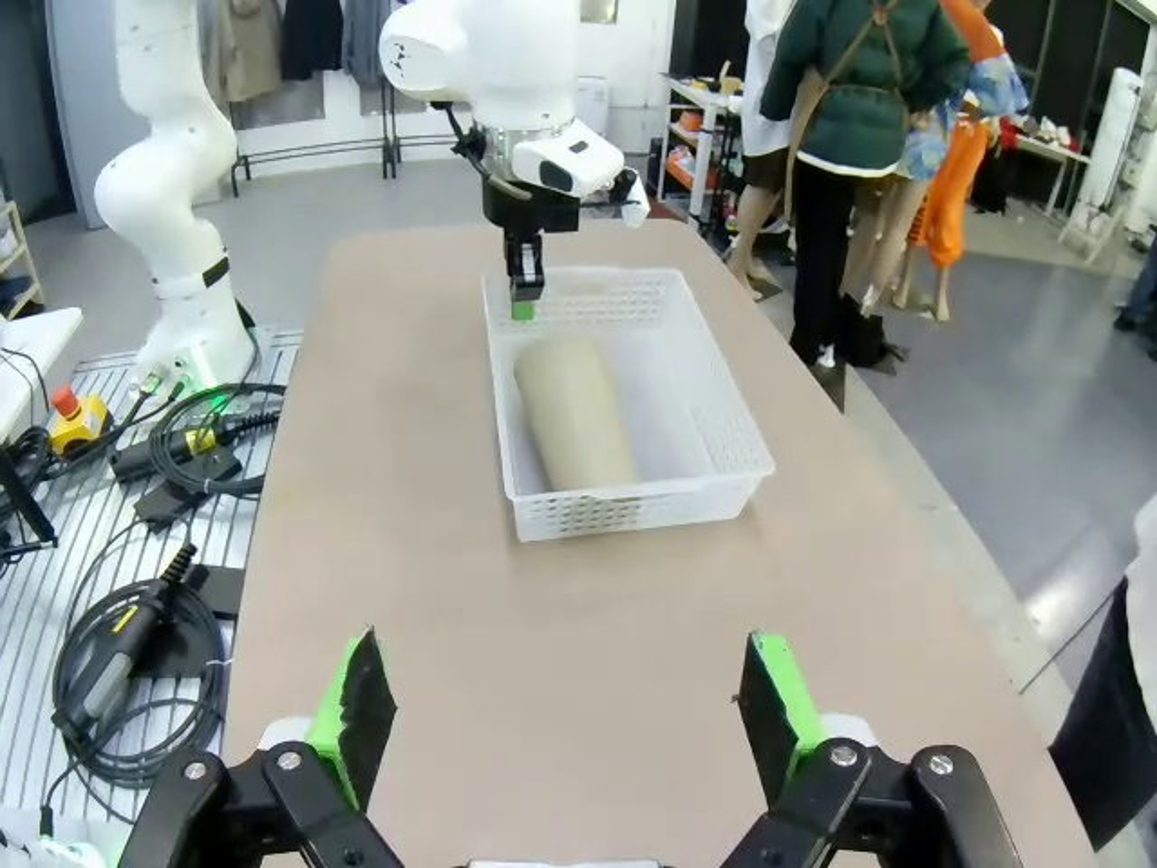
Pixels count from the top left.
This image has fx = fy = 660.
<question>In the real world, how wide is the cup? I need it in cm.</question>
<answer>7.3 cm</answer>
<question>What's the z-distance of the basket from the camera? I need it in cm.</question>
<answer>51.1 cm</answer>
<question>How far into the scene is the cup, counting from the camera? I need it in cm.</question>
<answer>51.4 cm</answer>
